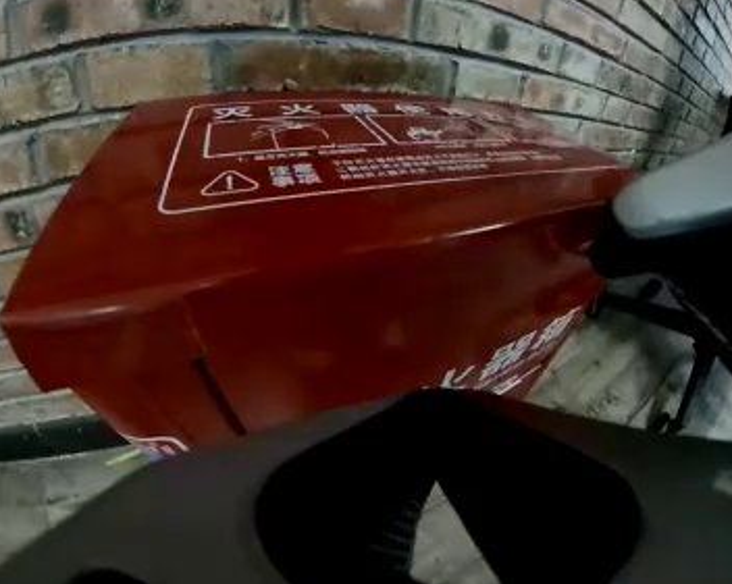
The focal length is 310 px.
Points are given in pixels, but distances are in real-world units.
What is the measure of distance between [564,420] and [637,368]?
0.89 meters

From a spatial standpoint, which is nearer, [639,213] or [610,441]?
[610,441]

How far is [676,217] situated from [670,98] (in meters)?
0.85

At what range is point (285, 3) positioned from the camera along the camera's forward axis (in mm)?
200

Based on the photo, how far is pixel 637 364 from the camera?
2.140 feet

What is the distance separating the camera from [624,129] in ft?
1.56

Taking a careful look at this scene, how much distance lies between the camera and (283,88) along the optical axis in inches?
10.02

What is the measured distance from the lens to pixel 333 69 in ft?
0.84

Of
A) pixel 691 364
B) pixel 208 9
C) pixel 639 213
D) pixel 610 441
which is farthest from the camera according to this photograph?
pixel 691 364

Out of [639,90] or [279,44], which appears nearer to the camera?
[279,44]

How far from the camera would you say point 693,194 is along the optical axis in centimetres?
7.6

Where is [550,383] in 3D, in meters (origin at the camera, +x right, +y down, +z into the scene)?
(0.412, 0.224, 0.643)

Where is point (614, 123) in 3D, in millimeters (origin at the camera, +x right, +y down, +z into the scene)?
(493, -329, 449)

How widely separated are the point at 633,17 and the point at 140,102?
707 millimetres

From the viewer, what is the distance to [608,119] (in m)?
0.43

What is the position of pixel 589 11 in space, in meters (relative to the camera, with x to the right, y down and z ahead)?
(0.308, -0.397, 0.266)

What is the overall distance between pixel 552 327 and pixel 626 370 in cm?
68.0

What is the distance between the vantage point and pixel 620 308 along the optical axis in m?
0.69

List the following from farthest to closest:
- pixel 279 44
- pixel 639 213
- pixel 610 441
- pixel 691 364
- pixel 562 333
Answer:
pixel 691 364 > pixel 562 333 > pixel 279 44 > pixel 639 213 > pixel 610 441

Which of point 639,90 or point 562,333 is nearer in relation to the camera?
point 562,333

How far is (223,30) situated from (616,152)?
75.5 cm

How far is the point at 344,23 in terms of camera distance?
0.23 metres

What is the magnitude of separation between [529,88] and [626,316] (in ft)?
2.64
